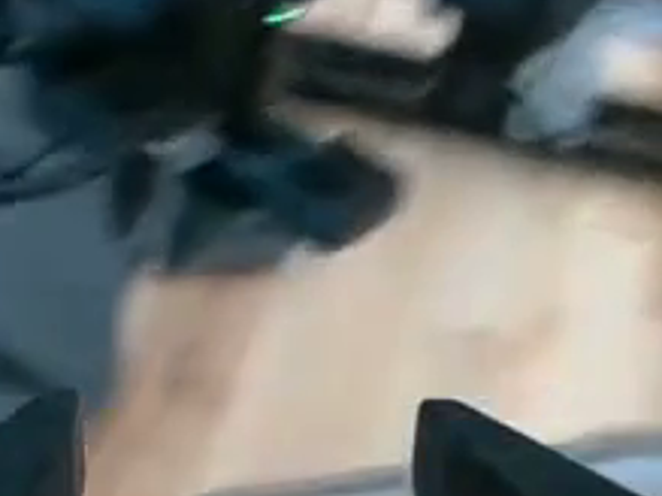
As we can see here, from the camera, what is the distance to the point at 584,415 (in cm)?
58.6

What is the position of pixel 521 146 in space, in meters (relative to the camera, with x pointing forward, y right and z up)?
(0.730, 0.130, 0.071)

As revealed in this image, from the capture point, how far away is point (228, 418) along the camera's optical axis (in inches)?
21.76

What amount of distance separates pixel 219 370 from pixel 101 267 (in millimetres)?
97

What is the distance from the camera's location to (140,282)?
2.007ft

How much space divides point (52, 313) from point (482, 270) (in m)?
0.275

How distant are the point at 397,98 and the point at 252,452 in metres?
0.311

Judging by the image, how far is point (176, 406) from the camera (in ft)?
1.813

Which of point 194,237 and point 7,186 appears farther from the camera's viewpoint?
point 7,186

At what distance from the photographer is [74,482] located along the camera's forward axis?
3.60 inches

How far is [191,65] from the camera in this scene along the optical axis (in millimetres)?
342

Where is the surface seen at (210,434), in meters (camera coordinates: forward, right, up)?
(0.543, -0.069, -0.103)

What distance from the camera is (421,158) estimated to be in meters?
0.724

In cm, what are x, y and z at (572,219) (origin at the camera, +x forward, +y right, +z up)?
(69.8, 15.7, 1.9)

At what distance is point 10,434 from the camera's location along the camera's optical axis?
0.289 feet

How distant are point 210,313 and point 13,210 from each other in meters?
0.136

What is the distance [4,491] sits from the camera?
7.5 centimetres

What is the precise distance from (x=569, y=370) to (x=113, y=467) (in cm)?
27.3

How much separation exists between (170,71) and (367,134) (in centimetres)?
40.2
